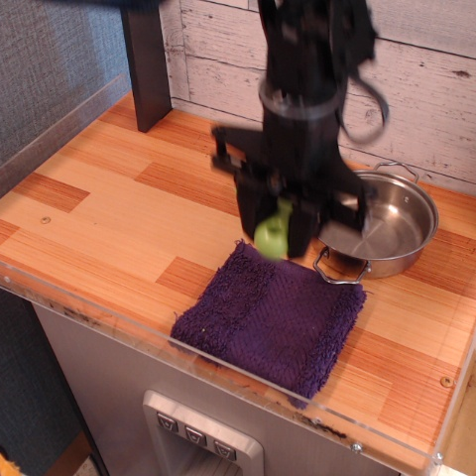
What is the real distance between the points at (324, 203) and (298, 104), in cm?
6.3
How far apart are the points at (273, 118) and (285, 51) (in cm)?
4.0
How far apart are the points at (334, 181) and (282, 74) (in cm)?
6.7
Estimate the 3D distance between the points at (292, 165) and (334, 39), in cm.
8.1
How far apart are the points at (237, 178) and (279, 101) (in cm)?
6.8
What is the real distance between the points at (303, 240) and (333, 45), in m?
0.13
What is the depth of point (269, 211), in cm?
39.3
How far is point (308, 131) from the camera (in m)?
0.30
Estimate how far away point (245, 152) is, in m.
0.34
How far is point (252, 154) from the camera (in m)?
0.34
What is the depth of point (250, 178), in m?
0.35
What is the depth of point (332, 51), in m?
0.27
